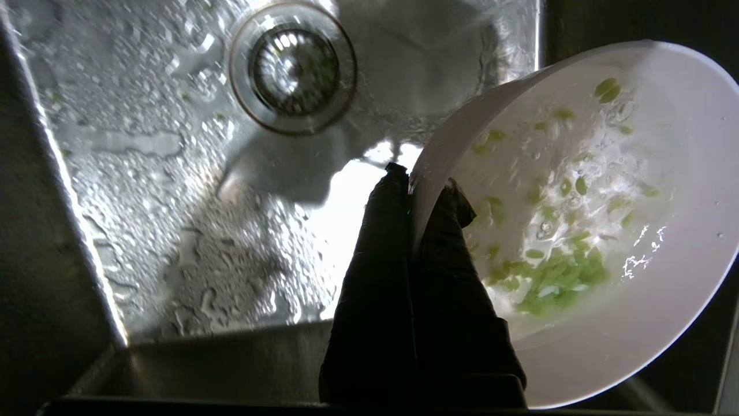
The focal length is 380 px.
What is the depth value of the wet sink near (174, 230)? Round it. 40 cm
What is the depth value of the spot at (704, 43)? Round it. 21 cm
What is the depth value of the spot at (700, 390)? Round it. 25 cm
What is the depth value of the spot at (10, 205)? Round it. 33 cm
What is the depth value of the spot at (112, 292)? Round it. 42 cm
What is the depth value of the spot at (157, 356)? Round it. 43 cm
